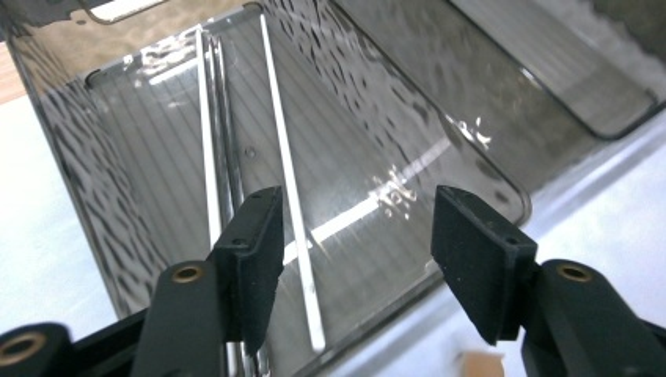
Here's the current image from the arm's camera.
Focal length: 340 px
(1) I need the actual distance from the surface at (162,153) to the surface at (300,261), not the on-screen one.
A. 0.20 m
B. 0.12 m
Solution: B.
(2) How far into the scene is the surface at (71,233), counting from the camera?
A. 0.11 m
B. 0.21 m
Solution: B.
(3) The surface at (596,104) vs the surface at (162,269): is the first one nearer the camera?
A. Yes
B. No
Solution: B.
